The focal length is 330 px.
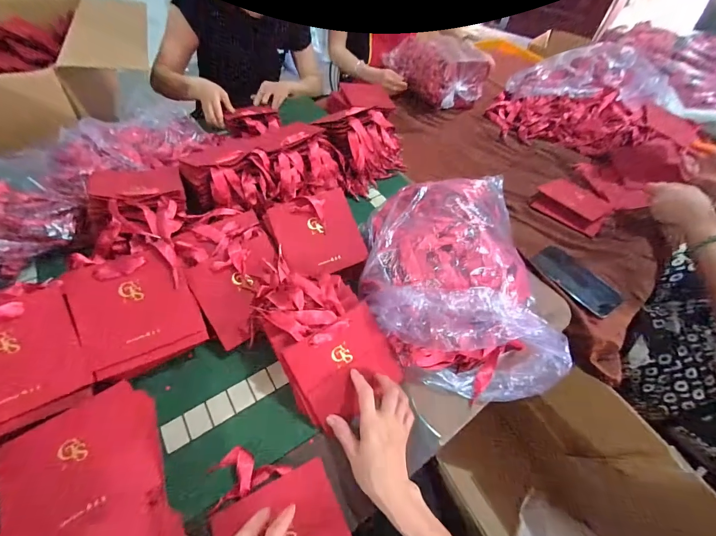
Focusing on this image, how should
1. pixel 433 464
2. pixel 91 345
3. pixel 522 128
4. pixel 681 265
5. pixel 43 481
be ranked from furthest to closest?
1. pixel 522 128
2. pixel 681 265
3. pixel 433 464
4. pixel 91 345
5. pixel 43 481

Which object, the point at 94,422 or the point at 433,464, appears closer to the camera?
the point at 94,422

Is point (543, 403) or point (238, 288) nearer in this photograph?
point (238, 288)

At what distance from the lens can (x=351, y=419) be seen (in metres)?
0.468

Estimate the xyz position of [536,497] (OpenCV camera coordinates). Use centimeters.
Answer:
(45.2, 58.0, 82.1)

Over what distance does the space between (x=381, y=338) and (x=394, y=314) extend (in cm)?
5.3

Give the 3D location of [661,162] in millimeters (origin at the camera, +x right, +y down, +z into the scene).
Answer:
(769, -268, 824)

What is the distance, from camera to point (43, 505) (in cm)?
34.1

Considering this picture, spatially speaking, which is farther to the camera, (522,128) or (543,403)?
(522,128)

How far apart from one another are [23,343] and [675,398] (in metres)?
1.104

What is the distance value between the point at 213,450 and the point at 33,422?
0.215 metres

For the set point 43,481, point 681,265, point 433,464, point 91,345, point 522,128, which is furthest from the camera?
point 522,128

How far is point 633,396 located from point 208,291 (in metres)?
0.891

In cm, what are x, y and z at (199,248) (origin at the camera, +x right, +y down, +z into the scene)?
(-24.8, -3.1, 50.9)

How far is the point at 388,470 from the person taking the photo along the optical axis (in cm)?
39.4

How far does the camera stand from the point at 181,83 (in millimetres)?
879

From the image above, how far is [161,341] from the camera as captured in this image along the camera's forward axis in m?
0.459

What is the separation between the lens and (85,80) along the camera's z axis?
0.915 m

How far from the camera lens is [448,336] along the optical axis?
45.0cm

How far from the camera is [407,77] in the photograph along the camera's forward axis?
105.9 centimetres

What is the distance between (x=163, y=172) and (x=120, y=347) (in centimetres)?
36.9

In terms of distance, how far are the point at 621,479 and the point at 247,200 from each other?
967 millimetres

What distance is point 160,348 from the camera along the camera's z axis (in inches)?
18.11
